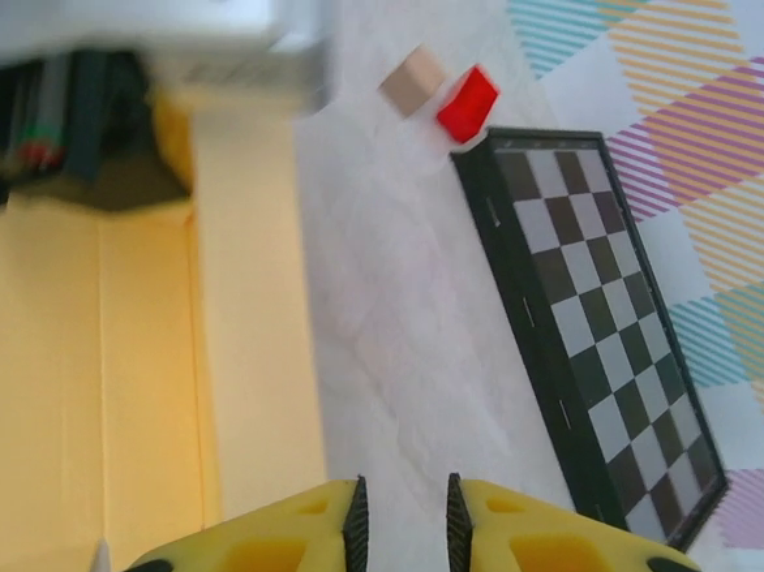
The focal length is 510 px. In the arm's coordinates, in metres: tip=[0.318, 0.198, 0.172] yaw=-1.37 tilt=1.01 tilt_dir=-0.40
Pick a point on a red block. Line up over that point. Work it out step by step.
Red block: at (468, 103)
Spot straight below the gripper: (143, 493)
Offset right in the picture ≈ 0.191 m
Offset up in the picture ≈ 0.285 m
Picture right, in the arm's axes = (cos(yaw), sin(yaw)) = (cos(-1.37), sin(-1.37)) = (0.199, -0.980)
Picture up, in the arm's axes = (-sin(yaw), cos(yaw)) = (0.980, 0.199)
Move = offset right · picture right + offset up · picture up = 0.191 · (0.199, -0.980) + 0.285 · (0.980, 0.199) = (0.317, -0.130) m
Target = tip + move = (0.318, 0.198) + (0.317, -0.130) = (0.635, 0.068) m
Length of the move = √(0.317² + (-0.130)²) = 0.343 m
Lined up before the move (within 0.02 m)? 0.343 ≥ 0.02, so no
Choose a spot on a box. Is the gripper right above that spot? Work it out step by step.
Box: at (146, 339)
Spot straight below the gripper: (143, 493)
Offset right in the picture ≈ -0.007 m
Offset up in the picture ≈ 0.066 m
Picture right, in the arm's axes = (cos(yaw), sin(yaw)) = (cos(-1.37), sin(-1.37)) = (0.199, -0.980)
Picture up, in the arm's axes = (-sin(yaw), cos(yaw)) = (0.980, 0.199)
Move = offset right · picture right + offset up · picture up = -0.007 · (0.199, -0.980) + 0.066 · (0.980, 0.199) = (0.063, 0.020) m
Target = tip + move = (0.318, 0.198) + (0.063, 0.020) = (0.381, 0.218) m
Length of the move = √(0.063² + 0.020²) = 0.066 m
Lined up (within 0.02 m)? 0.066 ≥ 0.02, so no
